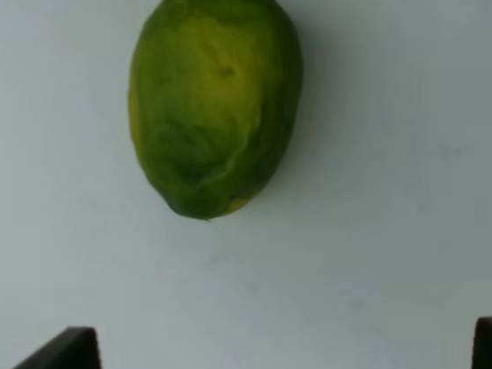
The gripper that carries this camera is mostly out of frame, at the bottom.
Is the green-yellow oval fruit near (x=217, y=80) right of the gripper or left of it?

left

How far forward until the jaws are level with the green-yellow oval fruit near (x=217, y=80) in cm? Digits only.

7.2

